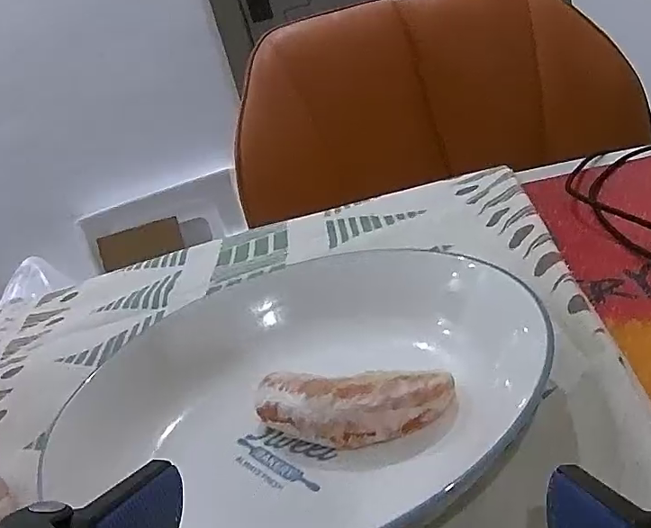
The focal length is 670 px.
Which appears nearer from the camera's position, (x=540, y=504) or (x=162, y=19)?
(x=540, y=504)

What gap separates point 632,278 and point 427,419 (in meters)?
0.154

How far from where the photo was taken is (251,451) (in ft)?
0.887

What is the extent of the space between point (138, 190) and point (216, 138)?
26.1 cm

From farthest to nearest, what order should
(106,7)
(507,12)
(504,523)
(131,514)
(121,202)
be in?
(121,202) > (106,7) > (507,12) > (504,523) > (131,514)

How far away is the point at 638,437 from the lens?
0.637 ft

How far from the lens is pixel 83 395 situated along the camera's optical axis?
0.289 m

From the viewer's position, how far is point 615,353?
23.2 cm

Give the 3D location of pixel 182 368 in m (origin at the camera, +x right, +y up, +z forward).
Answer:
(-0.069, -0.050, 0.318)

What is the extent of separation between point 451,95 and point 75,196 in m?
1.314

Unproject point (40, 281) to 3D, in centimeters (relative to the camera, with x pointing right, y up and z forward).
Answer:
(-75.4, -3.9, 167.2)

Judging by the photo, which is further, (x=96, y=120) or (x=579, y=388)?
(x=96, y=120)

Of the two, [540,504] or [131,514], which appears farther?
[540,504]

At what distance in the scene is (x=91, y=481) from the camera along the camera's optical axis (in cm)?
24.7

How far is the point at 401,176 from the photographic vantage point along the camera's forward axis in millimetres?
766

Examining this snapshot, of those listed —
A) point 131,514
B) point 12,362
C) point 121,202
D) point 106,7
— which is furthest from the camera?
point 121,202

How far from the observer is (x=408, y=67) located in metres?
0.772

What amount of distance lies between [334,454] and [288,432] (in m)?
0.021

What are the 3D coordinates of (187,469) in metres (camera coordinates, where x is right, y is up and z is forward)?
(-0.059, -0.086, 0.270)

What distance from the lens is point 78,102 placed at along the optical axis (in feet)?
5.535

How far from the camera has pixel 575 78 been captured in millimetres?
714

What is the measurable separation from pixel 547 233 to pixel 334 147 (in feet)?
1.410

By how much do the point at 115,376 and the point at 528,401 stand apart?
0.195 m
